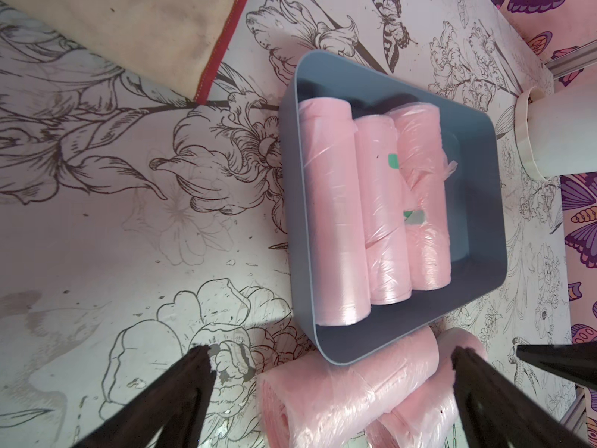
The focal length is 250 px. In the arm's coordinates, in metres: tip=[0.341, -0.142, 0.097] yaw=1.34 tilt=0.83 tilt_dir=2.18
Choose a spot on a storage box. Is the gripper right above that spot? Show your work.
Storage box: pixel (479, 217)
Going straight down, the gripper lands at: (257, 315)
Gap right in the picture ≈ 0.273 m
Gap up in the picture ≈ 0.079 m
Picture right, in the arm's axes = (cos(yaw), sin(yaw)) = (cos(1.34), sin(1.34)) = (0.229, 0.973)
Picture up, in the arm's axes = (-sin(yaw), cos(yaw)) = (-0.973, 0.229)
Move = gap right · picture right + gap up · picture up = 0.273 · (0.229, 0.973) + 0.079 · (-0.973, 0.229) = (-0.014, 0.284) m
Target = tip + move = (0.341, -0.142) + (-0.014, 0.284) = (0.327, 0.142) m
Distance to move = √((-0.014)² + 0.284²) = 0.284 m
Lined up (within 0.02 m)? 0.284 ≥ 0.02, so no
